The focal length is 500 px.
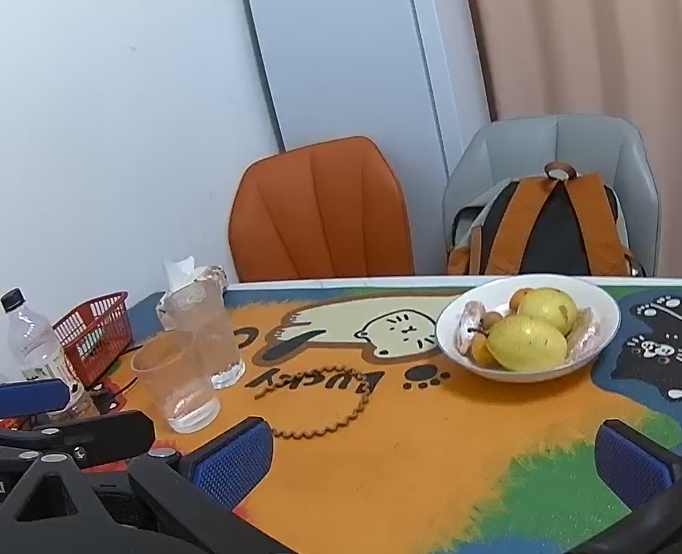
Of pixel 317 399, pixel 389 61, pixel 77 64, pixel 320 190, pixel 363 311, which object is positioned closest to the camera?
pixel 317 399

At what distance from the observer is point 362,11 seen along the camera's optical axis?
1220 mm

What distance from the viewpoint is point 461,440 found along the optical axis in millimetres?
449

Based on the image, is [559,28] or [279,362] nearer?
[279,362]

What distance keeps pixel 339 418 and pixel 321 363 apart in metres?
0.123

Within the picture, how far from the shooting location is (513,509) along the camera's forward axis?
359 mm

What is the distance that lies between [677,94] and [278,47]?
1.266 metres

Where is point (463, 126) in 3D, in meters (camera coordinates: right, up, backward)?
(0.323, 0.415, -1.305)

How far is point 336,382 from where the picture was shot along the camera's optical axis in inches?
23.47

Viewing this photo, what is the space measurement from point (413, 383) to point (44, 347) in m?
0.461

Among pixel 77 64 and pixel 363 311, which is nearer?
pixel 363 311

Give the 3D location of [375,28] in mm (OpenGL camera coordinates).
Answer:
(69, 664, -1228)

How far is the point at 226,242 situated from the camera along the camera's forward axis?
4.445ft

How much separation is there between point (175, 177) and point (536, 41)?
121.0 cm

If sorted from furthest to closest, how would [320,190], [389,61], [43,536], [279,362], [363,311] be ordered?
[320,190] > [389,61] > [363,311] > [279,362] > [43,536]

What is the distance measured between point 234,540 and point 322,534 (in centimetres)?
37.7

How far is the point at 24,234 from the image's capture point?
0.850 m

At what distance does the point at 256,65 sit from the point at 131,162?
56.6 centimetres

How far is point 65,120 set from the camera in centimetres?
91.8

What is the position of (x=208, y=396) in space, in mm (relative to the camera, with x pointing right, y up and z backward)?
(-165, -142, -588)

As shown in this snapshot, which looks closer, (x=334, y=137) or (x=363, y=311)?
(x=363, y=311)

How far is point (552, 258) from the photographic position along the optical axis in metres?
0.866

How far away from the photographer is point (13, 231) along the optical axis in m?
0.828
